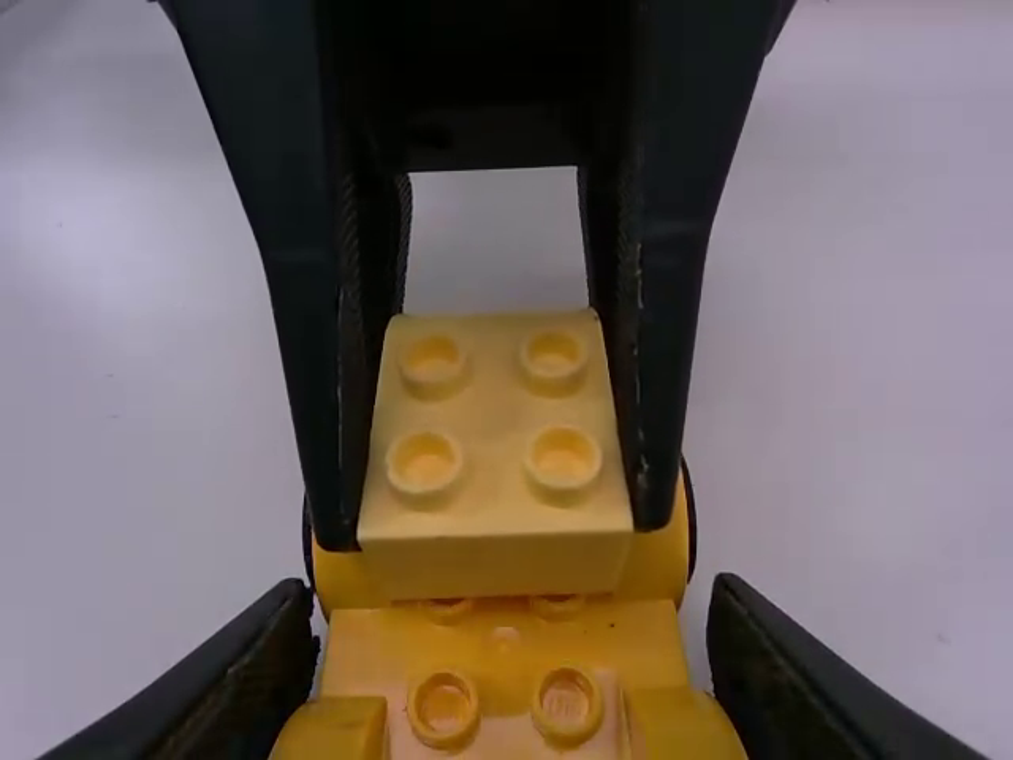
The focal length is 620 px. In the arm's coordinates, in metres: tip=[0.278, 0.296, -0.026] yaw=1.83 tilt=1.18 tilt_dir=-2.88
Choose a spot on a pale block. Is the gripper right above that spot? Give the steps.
Pale block: pixel (494, 428)
Spot straight below the gripper: (513, 614)
Offset right in the image ~ -0.002 m
Offset up in the image ~ 0.014 m
Image right, in the arm's axes = (cos(yaw), sin(yaw)) = (cos(1.83), sin(1.83)) = (-0.256, 0.967)
Image up, in the arm's axes = (-sin(yaw), cos(yaw)) = (-0.967, -0.256)
Move = offset right * image right + offset up * image up = -0.002 * (-0.256, 0.967) + 0.014 * (-0.967, -0.256) = (-0.013, -0.006) m
Goal = tip + move = (0.278, 0.296) + (-0.013, -0.006) = (0.265, 0.290) m
Distance to move = sqrt((-0.013)**2 + (-0.006)**2) = 0.014 m
Lined up (within 0.02 m)? 0.014 < 0.02, so yes
